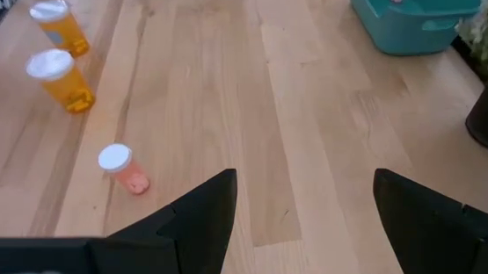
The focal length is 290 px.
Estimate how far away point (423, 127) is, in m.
0.356
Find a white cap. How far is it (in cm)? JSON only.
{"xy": [50, 64], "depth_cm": 31.1}
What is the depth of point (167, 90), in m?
0.383
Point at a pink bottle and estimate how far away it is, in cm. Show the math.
Position in the image: (116, 162)
Endpoints: (115, 179), (134, 160)
Span in the image = sqrt((134 - 115)**2 + (179 - 160)**2) = 27 px
Real span ~ 2.3 cm
Distance from the camera = focal length * real span / span in the image = 290 * 2.3 / 27 = 24.7 cm
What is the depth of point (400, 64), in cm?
42.5
